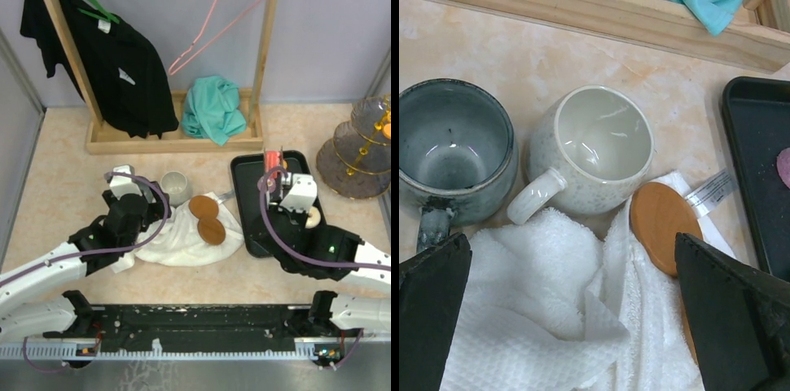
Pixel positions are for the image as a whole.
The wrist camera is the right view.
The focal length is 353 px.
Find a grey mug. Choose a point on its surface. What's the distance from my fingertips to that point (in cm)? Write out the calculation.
Where the fingertips would meet: pixel (571, 241), depth ≈ 14.9 cm
Grey mug: pixel (444, 150), depth ≈ 29.4 cm
Forward = object depth − fingertip depth = 29.4 − 14.9 = 14.5 cm
Right of the fingertips ≈ -10.6 cm
Down from the fingertips ≈ -5.7 cm
Straight-line distance = √(forward² + right² + down²) = √(14.5² + (-10.6)² + (-5.7)²) = 18.8 cm
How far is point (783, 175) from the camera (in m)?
0.402
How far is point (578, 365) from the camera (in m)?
0.181
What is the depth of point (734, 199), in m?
0.378
